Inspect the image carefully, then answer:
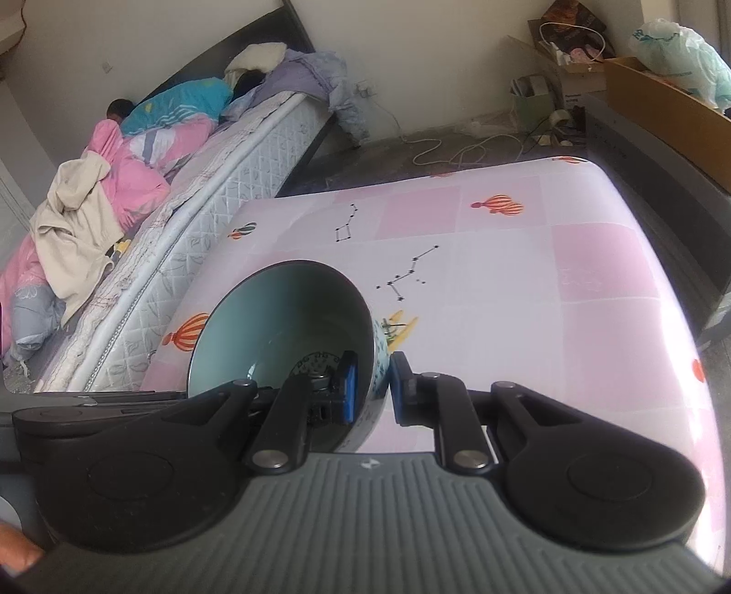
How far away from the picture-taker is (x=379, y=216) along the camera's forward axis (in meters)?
0.439

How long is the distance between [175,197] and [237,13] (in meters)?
1.284

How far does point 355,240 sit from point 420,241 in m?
0.088

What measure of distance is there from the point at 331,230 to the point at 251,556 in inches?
17.23

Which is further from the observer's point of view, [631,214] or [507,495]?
[631,214]

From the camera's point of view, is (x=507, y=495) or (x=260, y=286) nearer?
(x=507, y=495)

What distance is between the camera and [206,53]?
1.414 m

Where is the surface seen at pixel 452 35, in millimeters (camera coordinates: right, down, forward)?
(374, -1110, 1239)

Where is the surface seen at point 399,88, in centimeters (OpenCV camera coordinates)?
(14.4, -93.9, 150.0)

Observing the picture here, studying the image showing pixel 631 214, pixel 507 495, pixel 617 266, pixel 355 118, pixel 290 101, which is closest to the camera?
pixel 507 495

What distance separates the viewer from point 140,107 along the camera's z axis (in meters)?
1.336

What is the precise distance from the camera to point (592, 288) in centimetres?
25.1

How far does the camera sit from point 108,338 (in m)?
0.542

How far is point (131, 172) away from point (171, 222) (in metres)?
0.326

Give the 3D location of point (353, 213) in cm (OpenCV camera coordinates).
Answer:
(-2.3, -9.1, 46.7)

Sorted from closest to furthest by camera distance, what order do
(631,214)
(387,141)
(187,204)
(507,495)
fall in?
1. (507,495)
2. (631,214)
3. (187,204)
4. (387,141)

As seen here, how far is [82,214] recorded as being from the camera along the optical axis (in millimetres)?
701

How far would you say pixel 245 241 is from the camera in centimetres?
51.8

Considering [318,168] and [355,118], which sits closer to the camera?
[355,118]

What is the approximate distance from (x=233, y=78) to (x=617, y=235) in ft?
5.566

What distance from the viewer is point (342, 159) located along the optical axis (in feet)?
5.702

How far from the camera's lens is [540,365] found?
0.230 meters

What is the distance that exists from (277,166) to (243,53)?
82.7 cm
